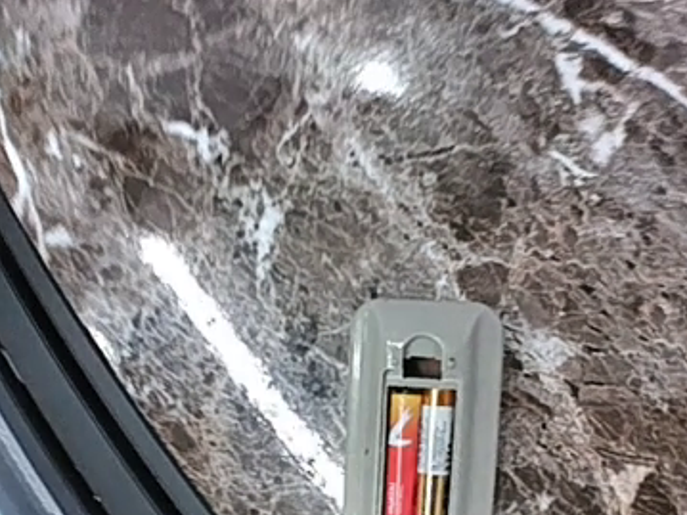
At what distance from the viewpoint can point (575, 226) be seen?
0.213 metres

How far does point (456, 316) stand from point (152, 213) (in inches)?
4.88

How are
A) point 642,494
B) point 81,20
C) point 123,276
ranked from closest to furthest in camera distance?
1. point 642,494
2. point 123,276
3. point 81,20

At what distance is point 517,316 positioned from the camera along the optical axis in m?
0.213

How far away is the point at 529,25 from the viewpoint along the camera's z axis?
225 mm

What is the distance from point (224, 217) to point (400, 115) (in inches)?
2.90

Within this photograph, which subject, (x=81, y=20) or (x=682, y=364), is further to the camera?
(x=81, y=20)

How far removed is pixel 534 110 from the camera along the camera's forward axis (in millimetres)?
221

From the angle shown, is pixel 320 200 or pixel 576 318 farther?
pixel 320 200

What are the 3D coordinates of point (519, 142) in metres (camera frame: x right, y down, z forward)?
(0.061, -0.041, 0.221)

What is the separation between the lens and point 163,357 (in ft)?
0.782

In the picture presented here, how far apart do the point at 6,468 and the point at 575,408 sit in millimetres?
230

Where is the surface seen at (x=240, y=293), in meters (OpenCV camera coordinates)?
(-0.037, 0.013, 0.235)

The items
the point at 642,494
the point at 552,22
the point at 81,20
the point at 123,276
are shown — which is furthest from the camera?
the point at 81,20

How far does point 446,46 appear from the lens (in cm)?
23.1

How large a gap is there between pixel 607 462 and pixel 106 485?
7.43 inches

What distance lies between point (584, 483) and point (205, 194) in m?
0.171

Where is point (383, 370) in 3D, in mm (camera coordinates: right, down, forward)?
(12, 35, 200)

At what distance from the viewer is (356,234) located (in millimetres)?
229

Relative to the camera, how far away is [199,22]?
25.4cm

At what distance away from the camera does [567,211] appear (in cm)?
21.4

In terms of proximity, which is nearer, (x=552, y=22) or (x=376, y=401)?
(x=376, y=401)

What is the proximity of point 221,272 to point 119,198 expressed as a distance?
2.17 inches
